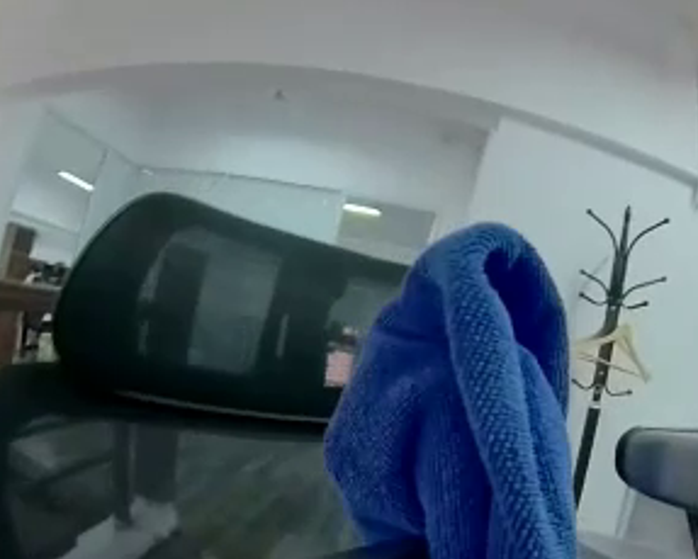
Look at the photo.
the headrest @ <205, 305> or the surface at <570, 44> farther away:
The surface at <570, 44>
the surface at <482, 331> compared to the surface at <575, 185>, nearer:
The surface at <482, 331>
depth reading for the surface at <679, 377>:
44.4 inches
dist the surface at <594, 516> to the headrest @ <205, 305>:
67.2 inches
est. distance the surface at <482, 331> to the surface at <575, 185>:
66.0 inches
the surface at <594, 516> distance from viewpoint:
44.0 inches
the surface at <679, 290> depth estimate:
47.4 inches
